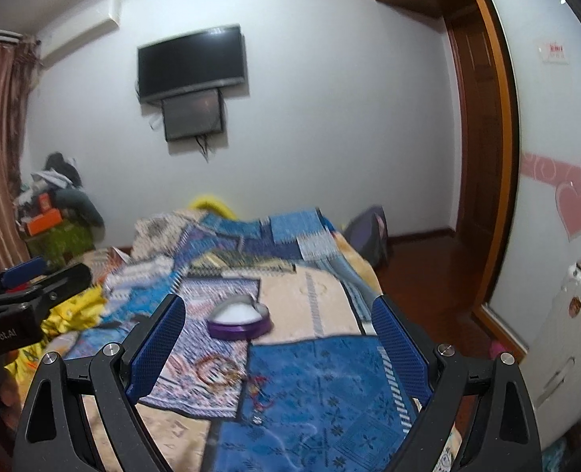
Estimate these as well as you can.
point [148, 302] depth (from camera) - 41.6 cm
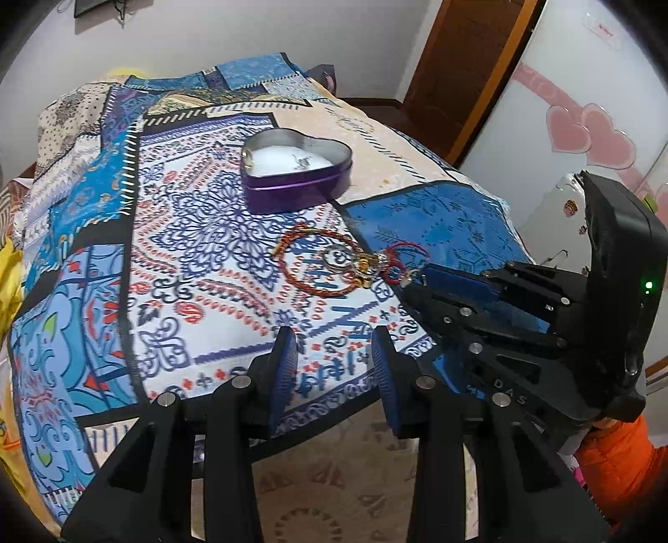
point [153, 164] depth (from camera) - 19.7 cm
